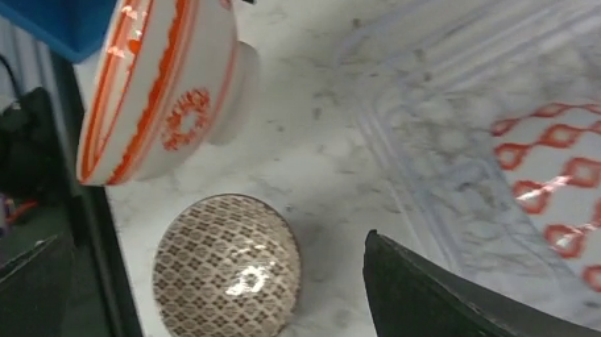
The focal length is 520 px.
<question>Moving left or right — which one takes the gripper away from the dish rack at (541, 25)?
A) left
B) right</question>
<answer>A</answer>
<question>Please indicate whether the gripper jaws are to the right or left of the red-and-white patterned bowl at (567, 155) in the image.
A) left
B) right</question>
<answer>A</answer>
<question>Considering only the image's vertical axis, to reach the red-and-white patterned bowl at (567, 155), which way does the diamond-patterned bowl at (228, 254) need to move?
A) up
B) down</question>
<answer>A</answer>
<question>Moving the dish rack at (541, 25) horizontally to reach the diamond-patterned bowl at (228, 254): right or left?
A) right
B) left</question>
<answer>B</answer>
